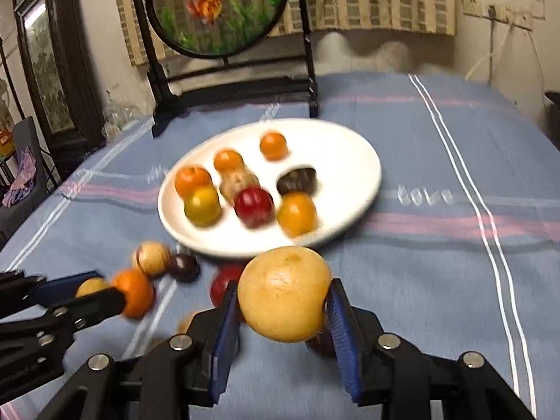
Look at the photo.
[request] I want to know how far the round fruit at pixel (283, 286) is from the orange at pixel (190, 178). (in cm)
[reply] 25.5
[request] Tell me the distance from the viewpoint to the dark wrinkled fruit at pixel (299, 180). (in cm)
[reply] 30.4
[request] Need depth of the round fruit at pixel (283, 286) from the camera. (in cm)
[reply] 9.9
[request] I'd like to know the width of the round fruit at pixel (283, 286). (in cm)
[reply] 3.3
